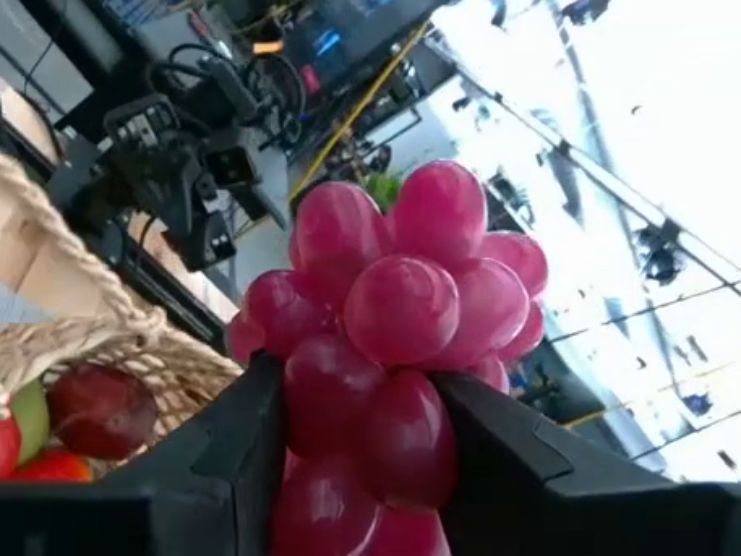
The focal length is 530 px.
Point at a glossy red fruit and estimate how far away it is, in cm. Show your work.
Pixel: (333, 376)
Edge pixels: (290, 448), (351, 345)
Apparent size = sqrt((351 - 290)^2 + (448 - 345)^2) = 120 px
True size: about 2.2 cm
Distance from the camera = focal length * true size / apparent size = 530 * 2.2 / 120 = 9.7 cm
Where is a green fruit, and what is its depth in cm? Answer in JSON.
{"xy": [29, 412], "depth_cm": 37.4}
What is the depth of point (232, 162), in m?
0.499
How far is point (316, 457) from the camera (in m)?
0.093
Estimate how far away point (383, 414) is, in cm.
8.7
